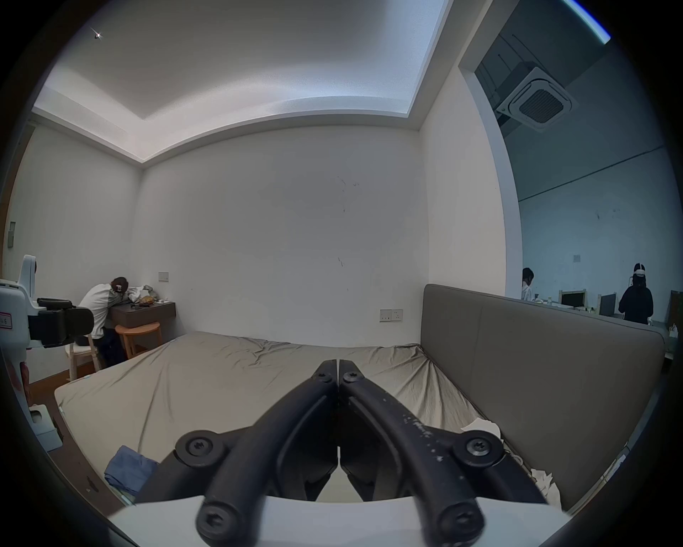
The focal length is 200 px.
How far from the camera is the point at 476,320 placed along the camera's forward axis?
0.73 m

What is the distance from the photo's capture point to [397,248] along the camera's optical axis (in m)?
1.48

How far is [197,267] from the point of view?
153.5cm

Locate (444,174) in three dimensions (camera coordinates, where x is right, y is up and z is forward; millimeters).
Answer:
(685, 659, 1129)

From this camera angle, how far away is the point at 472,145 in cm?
76.2

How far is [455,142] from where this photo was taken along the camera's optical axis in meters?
0.93

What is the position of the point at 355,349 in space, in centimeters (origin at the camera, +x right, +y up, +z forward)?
(10.5, -56.4, 143.2)

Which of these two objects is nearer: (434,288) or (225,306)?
(434,288)

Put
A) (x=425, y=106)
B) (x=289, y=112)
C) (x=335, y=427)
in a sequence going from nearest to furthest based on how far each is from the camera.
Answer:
(x=335, y=427) < (x=425, y=106) < (x=289, y=112)

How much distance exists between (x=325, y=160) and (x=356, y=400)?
1.72m

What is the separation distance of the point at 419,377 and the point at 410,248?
918 millimetres

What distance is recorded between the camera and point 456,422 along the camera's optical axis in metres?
0.58

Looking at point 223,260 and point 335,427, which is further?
point 223,260

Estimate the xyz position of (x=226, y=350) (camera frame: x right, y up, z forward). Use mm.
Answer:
(-836, -554, 1240)

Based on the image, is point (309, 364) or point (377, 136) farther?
point (377, 136)

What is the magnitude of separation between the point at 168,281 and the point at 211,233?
2.418 feet

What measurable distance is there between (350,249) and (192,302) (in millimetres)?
1521

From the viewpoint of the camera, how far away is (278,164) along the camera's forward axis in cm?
150.2

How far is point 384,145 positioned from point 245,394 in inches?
77.61

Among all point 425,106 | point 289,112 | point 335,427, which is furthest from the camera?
point 289,112

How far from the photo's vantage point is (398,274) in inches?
58.17

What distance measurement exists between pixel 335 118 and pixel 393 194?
0.84 m

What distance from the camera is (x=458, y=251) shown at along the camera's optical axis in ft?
3.39
